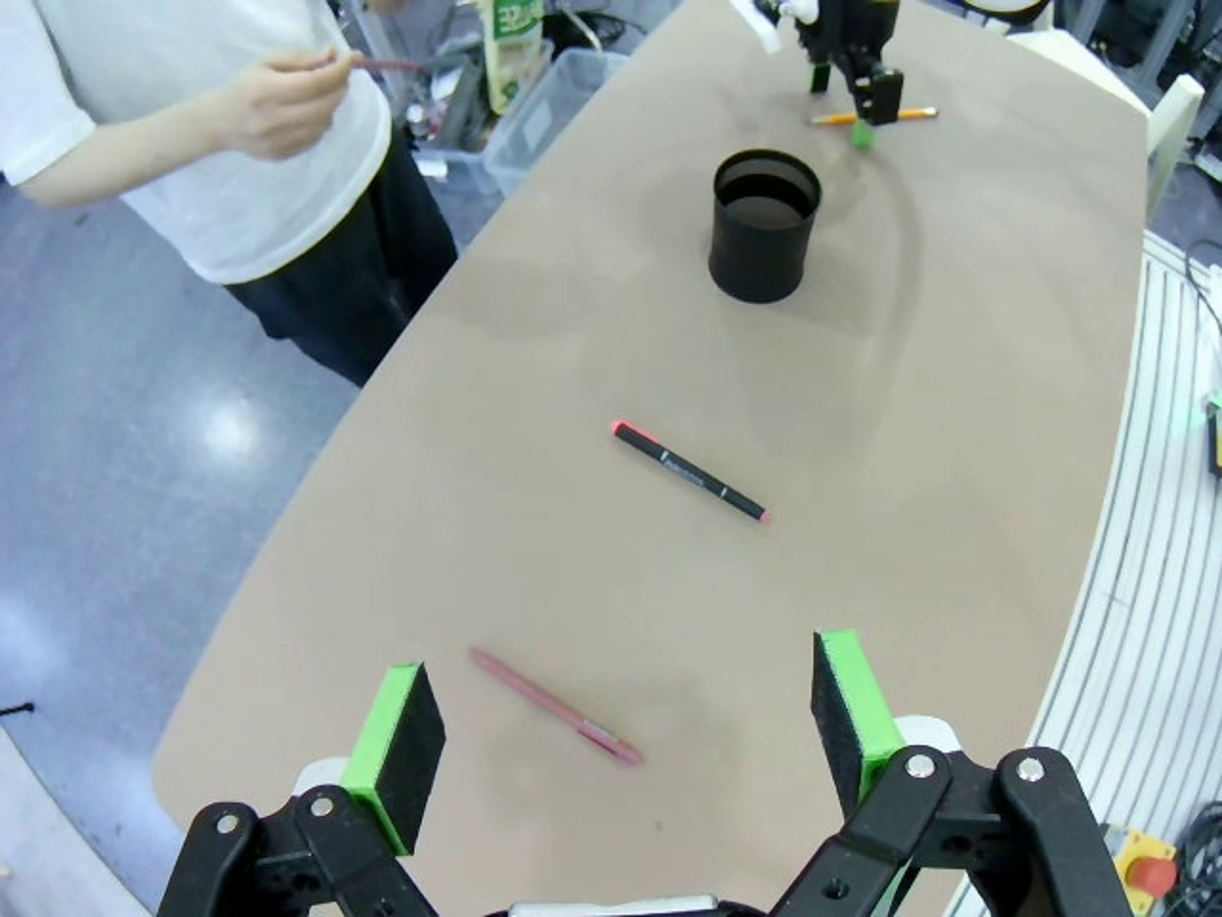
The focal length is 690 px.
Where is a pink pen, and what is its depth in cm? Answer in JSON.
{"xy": [554, 703], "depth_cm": 46.5}
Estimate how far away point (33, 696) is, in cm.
148.0
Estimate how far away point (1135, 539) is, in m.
0.590
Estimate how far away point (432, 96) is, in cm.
168.6
